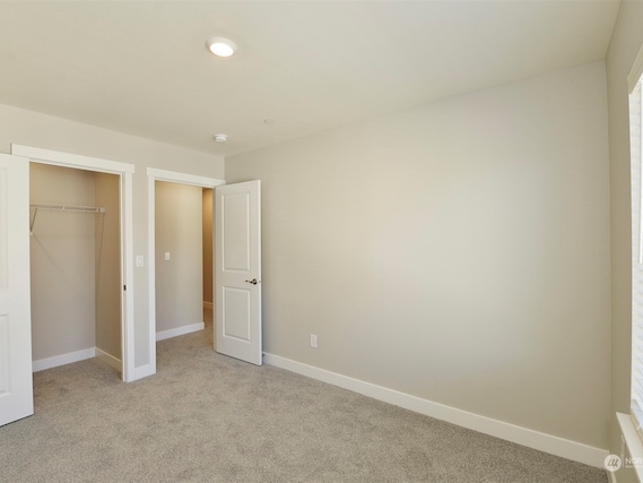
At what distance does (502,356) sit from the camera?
2276 mm

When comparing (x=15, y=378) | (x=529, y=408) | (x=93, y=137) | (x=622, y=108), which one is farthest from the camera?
(x=93, y=137)

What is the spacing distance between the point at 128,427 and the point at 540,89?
146 inches

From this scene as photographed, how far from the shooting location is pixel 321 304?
330 centimetres

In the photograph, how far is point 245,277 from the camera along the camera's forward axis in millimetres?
3788

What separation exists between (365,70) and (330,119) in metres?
0.87

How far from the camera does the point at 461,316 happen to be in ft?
8.00

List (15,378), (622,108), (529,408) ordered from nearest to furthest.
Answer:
(622,108), (529,408), (15,378)

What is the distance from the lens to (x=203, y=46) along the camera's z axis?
6.00ft

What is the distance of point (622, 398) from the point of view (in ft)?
5.32

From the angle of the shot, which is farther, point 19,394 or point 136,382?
point 136,382

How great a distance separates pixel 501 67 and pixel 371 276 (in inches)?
69.9

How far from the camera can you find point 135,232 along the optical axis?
339cm

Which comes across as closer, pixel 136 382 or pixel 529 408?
pixel 529 408

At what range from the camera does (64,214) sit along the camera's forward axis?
385 cm

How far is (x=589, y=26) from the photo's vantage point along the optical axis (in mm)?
1639

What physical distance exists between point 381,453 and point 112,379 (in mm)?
2778

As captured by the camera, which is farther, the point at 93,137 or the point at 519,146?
the point at 93,137

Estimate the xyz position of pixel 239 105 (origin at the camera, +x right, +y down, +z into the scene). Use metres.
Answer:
(-0.65, -1.07, 2.63)

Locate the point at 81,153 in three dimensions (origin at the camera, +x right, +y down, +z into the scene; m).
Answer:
(-2.16, -0.80, 3.04)

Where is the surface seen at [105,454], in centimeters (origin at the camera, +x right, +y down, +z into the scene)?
(-140, 138, 218)

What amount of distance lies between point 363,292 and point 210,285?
4.38 meters

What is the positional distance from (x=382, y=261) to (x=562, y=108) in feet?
5.29
